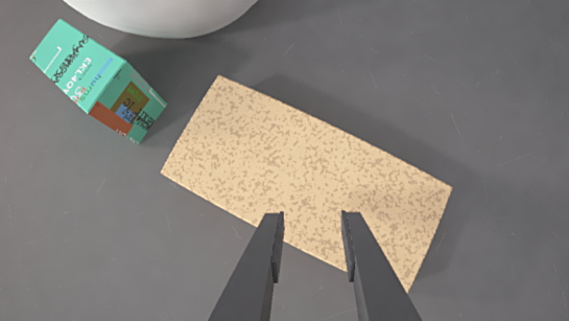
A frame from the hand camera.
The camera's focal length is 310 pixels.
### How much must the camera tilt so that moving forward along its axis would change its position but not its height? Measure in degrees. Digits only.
75

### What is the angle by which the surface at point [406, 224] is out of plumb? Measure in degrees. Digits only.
90

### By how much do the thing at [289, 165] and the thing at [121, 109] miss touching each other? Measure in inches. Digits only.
1.5

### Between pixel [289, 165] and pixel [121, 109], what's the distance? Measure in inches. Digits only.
3.9

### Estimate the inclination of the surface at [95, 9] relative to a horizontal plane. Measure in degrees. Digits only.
84

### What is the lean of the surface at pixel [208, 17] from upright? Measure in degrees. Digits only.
24

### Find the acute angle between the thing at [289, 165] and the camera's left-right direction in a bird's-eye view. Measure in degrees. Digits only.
28

